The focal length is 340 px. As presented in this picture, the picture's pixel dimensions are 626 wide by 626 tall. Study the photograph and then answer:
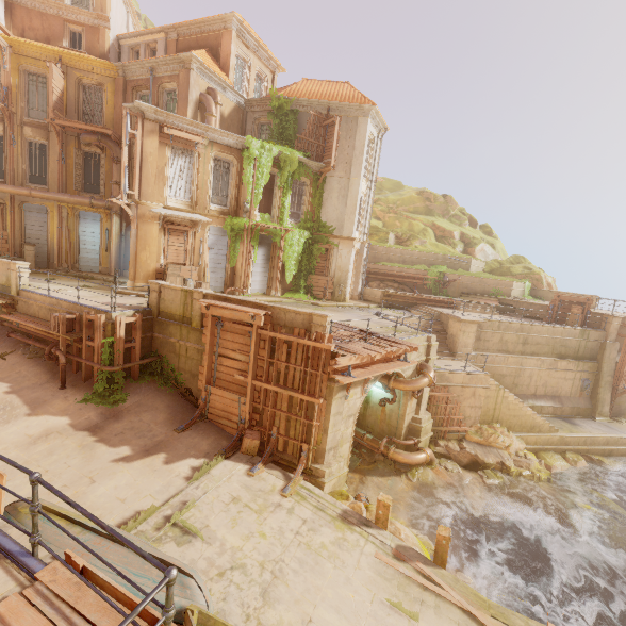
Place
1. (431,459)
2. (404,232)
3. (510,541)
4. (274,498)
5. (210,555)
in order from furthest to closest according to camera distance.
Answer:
(404,232) > (431,459) > (510,541) > (274,498) > (210,555)

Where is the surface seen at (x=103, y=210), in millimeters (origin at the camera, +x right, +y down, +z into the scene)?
(-13385, -6599, 22111)

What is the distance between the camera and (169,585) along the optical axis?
2670 mm

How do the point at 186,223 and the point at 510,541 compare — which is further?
the point at 186,223

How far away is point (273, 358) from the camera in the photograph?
12172mm

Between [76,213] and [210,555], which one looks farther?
[76,213]

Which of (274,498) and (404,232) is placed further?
(404,232)

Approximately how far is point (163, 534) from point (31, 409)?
7.05 meters

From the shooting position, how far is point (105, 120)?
71.8 feet

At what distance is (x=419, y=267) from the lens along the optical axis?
28.2m

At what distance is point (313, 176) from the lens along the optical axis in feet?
75.1

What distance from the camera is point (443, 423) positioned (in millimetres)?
17853

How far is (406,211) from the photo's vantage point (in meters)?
39.0

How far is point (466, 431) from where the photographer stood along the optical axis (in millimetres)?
18185

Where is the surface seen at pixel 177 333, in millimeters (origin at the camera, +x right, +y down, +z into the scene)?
(-5520, 839, 14012)

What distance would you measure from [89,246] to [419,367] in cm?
2235

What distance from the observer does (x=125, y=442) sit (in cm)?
1119

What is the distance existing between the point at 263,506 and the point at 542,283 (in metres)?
30.6

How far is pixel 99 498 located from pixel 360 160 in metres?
22.1

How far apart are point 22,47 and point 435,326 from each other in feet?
97.3

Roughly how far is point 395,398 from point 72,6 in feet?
100

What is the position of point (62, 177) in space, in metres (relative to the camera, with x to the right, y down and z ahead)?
(-15.66, -8.50, 21.62)

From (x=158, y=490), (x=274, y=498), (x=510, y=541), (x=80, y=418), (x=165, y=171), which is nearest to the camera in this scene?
(x=158, y=490)
